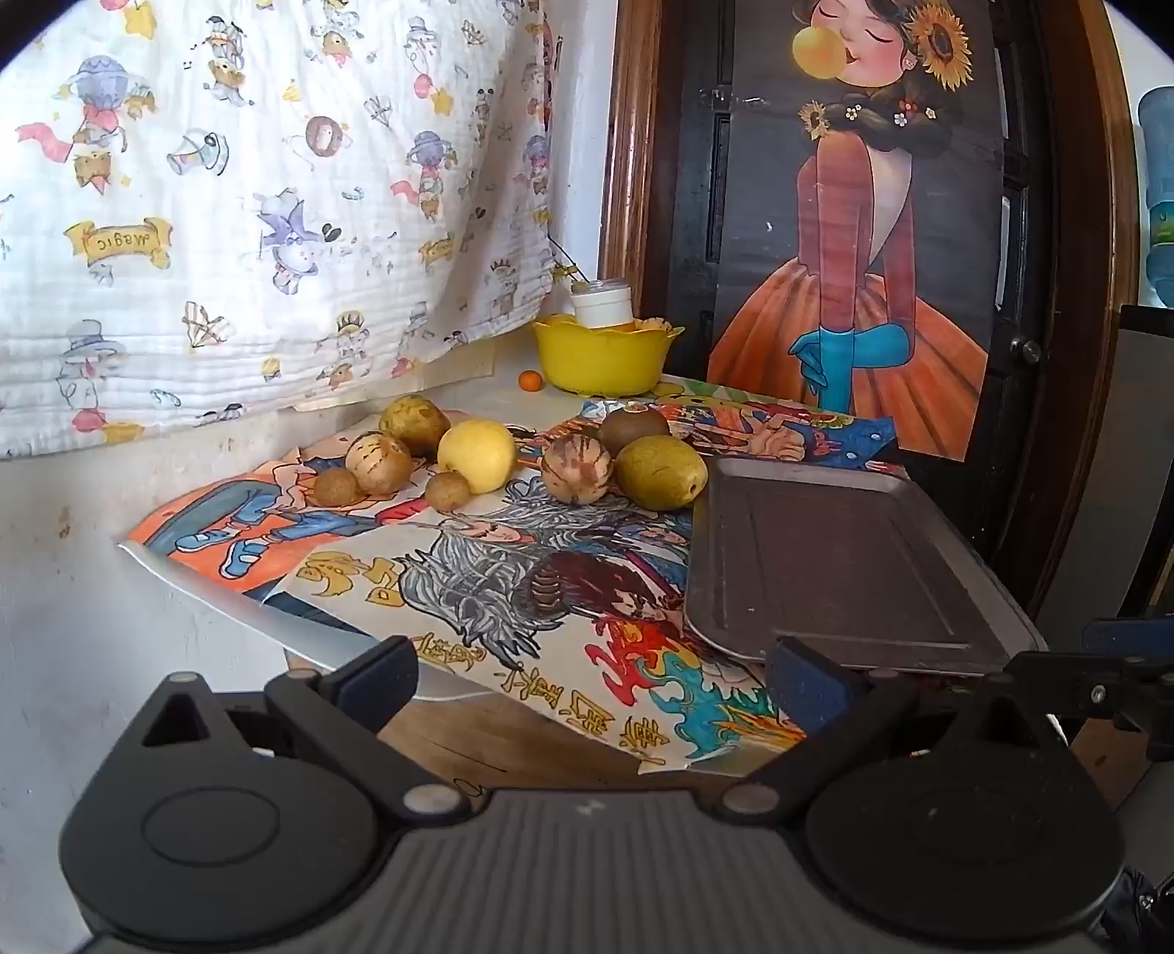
the depth at the striped round fruit at (577, 468)? Measure in mm.
Answer: 368
the depth at the empty grey metal tray at (844, 566)? Measure in mm.
Answer: 327
the depth at the small orange fruit at (530, 380)? Measure in mm.
Answer: 748
the depth at the yellow bowl at (599, 360)? Measure in mm.
Answer: 694
the depth at the yellow lemon at (478, 456)? Measure in mm.
Answer: 371
the depth at the green pear at (661, 472)? Measure in mm.
Answer: 369
